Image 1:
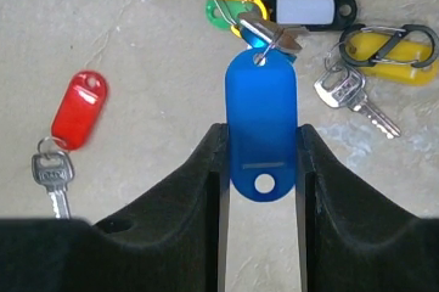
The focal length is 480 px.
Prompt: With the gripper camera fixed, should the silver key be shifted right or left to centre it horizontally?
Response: right

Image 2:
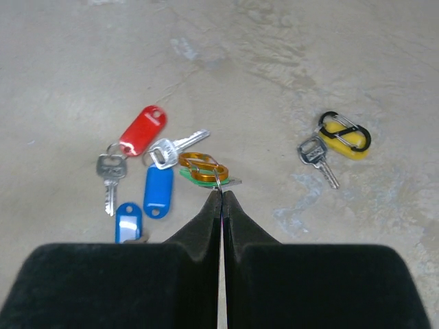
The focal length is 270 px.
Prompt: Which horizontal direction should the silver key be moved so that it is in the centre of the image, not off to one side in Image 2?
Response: left

